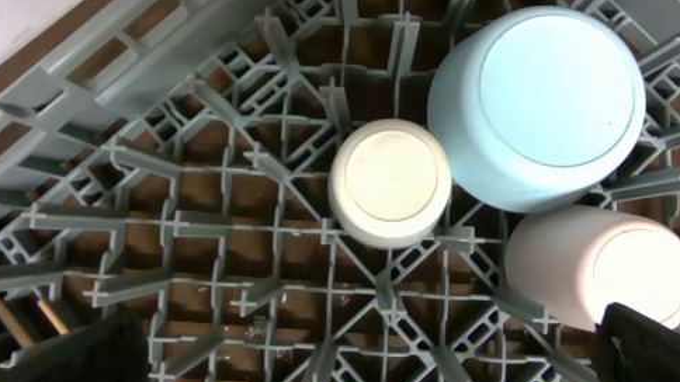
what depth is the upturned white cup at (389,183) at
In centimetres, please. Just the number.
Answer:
21.9
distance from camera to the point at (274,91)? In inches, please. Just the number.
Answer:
12.8
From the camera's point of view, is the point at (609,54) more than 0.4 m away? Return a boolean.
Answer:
false
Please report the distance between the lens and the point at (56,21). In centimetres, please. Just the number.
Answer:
35.0
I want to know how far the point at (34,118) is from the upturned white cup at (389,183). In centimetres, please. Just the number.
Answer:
20.8
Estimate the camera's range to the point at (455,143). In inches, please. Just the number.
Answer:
9.9
